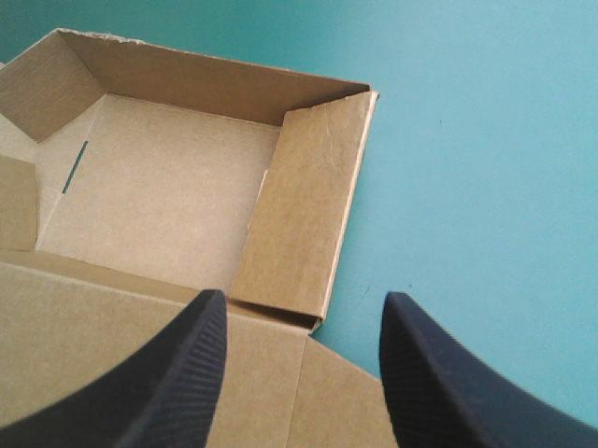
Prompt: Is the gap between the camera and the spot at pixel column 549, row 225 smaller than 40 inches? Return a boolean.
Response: true

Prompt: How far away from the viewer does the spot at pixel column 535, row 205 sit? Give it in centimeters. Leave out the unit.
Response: 42.8

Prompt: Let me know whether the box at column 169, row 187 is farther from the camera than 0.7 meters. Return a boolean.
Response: false

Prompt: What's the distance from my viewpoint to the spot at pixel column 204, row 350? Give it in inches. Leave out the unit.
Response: 3.8

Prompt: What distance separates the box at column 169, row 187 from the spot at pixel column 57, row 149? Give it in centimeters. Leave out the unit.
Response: 12.3

